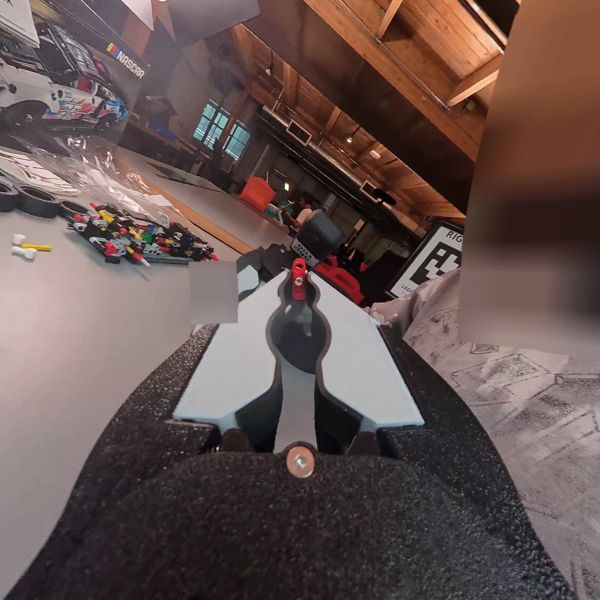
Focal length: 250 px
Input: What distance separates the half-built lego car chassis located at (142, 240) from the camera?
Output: 37.1 centimeters
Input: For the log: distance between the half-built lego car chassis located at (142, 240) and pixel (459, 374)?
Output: 44.3 centimeters
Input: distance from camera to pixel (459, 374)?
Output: 26.0 centimeters
